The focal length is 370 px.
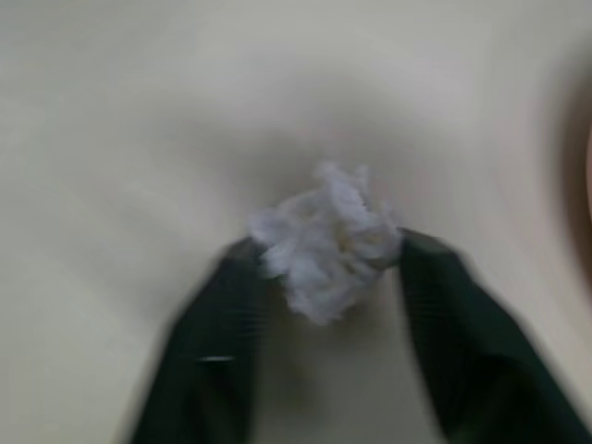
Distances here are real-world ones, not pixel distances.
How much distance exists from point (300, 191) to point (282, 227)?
27 millimetres

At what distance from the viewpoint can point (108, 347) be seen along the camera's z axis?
0.091 m

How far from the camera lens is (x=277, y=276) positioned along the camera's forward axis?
0.293 feet

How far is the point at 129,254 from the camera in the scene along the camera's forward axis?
0.101m

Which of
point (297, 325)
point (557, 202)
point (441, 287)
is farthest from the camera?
point (557, 202)

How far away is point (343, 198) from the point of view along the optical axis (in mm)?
93

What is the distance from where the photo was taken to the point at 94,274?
9.8 centimetres

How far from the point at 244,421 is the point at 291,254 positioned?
0.037 metres

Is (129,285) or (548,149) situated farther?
(548,149)

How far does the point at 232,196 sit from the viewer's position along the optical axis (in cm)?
11.3

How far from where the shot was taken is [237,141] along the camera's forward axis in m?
0.121

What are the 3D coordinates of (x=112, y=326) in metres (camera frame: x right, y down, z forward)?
(-0.047, 0.028, 0.093)

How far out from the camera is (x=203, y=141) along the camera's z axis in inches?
4.67

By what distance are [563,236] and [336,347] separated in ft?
0.301

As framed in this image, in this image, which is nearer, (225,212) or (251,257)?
(251,257)

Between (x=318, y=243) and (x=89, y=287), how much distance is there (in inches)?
2.46

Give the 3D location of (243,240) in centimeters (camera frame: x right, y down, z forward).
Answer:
(-1.2, 0.6, 9.2)

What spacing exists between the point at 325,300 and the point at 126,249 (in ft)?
0.189

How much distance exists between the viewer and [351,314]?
95 mm

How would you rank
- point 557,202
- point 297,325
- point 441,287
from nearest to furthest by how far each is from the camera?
point 441,287
point 297,325
point 557,202

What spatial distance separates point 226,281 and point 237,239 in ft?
0.094

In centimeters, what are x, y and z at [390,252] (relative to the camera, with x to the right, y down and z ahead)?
(2.4, 0.8, 8.9)
